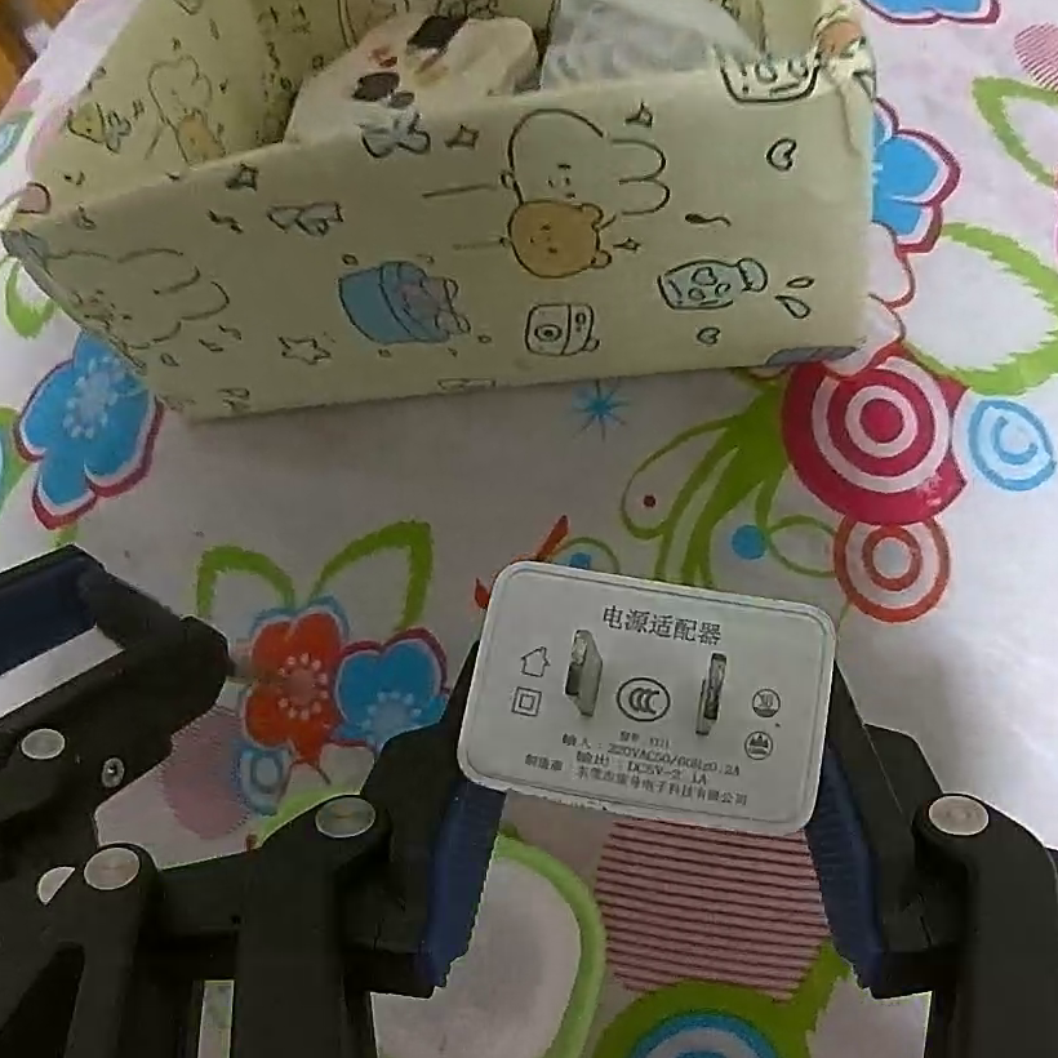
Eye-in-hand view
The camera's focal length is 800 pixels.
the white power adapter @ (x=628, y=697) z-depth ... 8.4 centimeters.
